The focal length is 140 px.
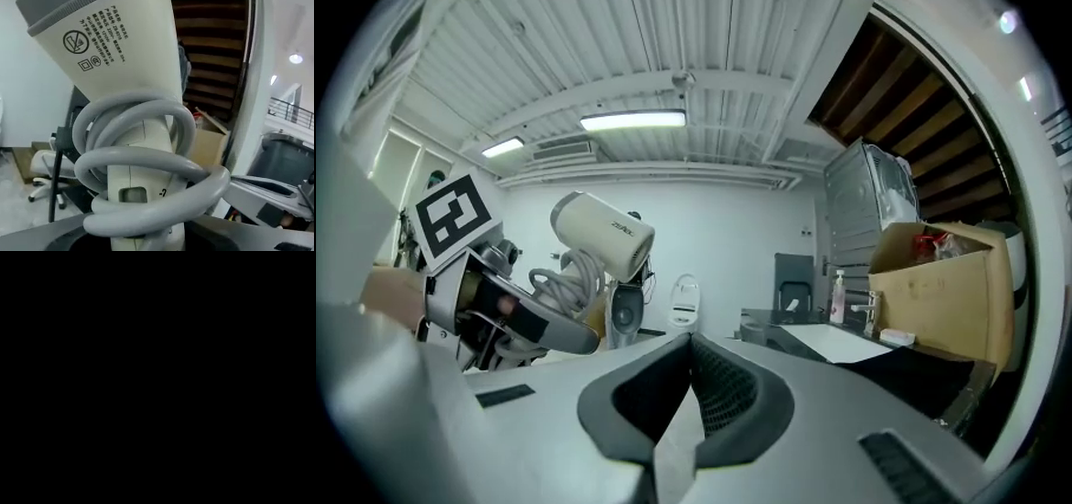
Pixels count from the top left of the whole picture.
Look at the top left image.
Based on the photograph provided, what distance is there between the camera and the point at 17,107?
144.2 centimetres

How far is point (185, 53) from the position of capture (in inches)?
60.88

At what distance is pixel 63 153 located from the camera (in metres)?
0.738

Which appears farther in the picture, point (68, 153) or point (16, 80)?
point (16, 80)

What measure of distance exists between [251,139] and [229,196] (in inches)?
39.86

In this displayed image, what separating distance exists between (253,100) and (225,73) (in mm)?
1275

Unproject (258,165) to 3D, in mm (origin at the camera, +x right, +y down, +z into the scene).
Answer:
(868, 317, 1031)

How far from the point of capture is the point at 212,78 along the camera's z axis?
7.196ft

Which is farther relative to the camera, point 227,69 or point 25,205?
point 227,69

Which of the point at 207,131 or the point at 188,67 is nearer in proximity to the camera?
the point at 207,131

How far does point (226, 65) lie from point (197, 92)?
82.6 centimetres

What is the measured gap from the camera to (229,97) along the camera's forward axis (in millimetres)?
2271

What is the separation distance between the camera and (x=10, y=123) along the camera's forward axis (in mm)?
1382

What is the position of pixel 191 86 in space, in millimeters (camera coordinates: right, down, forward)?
(632, -731, 2557)

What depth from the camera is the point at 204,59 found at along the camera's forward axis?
205.7 centimetres

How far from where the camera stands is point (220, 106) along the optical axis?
8.198 ft

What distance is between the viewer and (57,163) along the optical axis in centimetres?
76.8

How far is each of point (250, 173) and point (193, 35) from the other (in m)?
1.952

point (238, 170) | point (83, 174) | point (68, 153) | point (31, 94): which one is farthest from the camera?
point (31, 94)

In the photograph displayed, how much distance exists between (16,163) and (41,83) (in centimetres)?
129.0

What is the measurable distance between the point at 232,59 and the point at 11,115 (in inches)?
131.13

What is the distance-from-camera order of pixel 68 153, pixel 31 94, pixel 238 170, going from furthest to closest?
pixel 31 94
pixel 238 170
pixel 68 153

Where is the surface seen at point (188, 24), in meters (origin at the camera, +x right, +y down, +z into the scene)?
(0.476, -1.414, 1.734)
